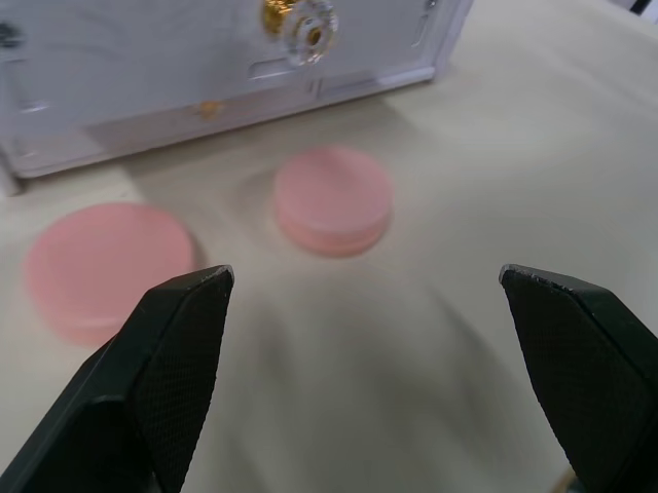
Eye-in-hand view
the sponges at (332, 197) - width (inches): 2.1
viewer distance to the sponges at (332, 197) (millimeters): 181
